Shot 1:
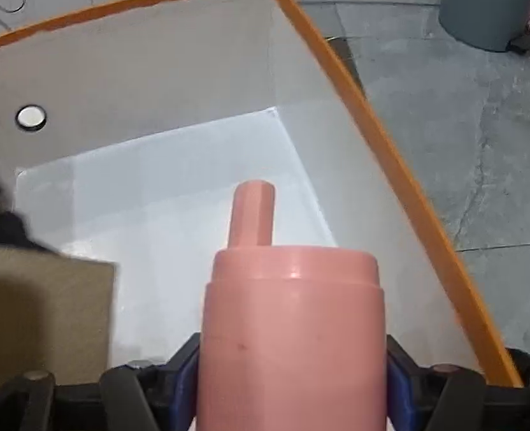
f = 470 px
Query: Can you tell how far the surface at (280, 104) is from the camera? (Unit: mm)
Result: Around 339 mm.
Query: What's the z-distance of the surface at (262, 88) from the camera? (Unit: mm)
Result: That's 340 mm.
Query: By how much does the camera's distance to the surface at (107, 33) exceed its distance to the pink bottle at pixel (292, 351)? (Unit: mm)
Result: 170 mm farther.
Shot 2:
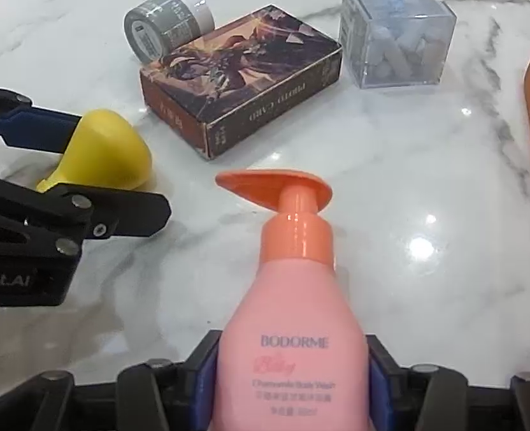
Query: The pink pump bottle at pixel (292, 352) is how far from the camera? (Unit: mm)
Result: Close to 112 mm.
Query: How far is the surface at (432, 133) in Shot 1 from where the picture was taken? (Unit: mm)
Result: Estimated at 925 mm.
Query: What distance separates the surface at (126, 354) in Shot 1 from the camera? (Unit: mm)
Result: Approximately 243 mm.
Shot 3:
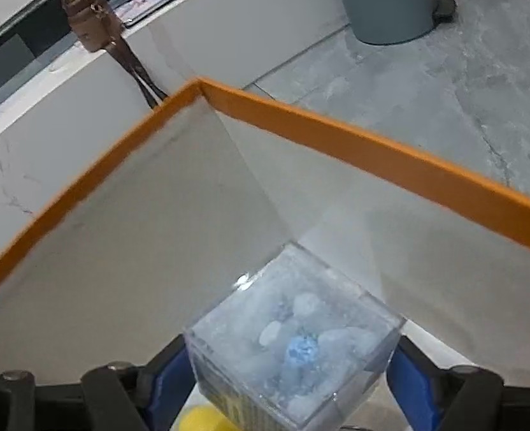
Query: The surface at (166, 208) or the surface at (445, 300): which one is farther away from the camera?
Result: The surface at (166, 208) is more distant.
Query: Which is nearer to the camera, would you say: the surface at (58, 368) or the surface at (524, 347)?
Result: The surface at (524, 347), I think.
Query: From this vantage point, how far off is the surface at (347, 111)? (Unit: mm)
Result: The camera is 1007 mm from the surface at (347, 111).
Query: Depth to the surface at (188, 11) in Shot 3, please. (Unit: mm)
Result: Depth: 1068 mm.
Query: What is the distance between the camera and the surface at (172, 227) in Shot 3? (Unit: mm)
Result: 204 mm, roughly.
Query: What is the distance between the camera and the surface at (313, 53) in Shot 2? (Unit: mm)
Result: Its depth is about 224 mm.
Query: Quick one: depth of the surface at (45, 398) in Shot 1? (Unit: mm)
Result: Roughly 79 mm from the viewpoint.
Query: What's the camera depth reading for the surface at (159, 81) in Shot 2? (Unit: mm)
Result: I'd say 214 mm.
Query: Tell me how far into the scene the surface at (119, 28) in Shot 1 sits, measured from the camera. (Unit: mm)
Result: About 271 mm from the camera.
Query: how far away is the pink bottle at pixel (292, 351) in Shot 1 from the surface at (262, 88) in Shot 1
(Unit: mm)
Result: Around 269 mm, point to point.
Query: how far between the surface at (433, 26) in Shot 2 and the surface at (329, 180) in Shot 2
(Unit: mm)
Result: Close to 95 mm.
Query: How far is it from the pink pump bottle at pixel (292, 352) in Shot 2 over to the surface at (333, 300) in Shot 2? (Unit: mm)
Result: About 21 mm.
